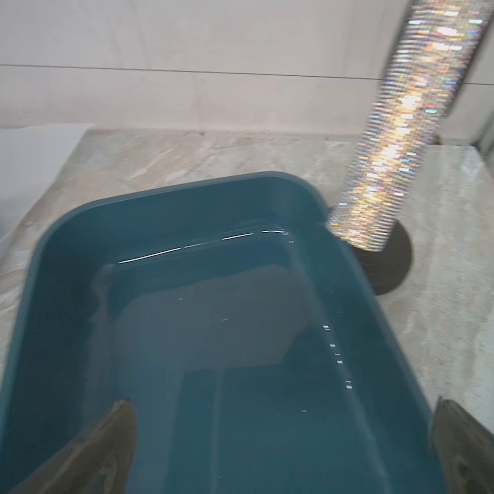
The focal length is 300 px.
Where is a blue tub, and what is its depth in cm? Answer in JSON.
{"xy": [61, 252], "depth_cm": 26.2}
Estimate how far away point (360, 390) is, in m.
0.255
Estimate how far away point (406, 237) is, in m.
0.352
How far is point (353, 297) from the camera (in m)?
0.252
